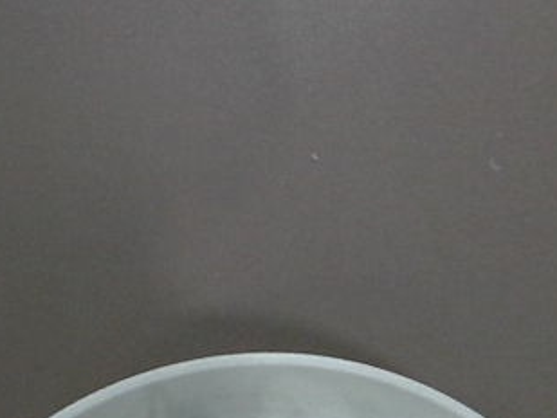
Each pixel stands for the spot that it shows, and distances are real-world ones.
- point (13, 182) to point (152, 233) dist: 4.2 centimeters.
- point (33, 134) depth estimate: 23.6 centimeters.
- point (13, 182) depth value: 23.3 centimeters.
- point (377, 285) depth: 24.2 centimeters.
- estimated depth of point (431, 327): 24.2 centimeters.
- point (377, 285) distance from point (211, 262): 4.8 centimeters.
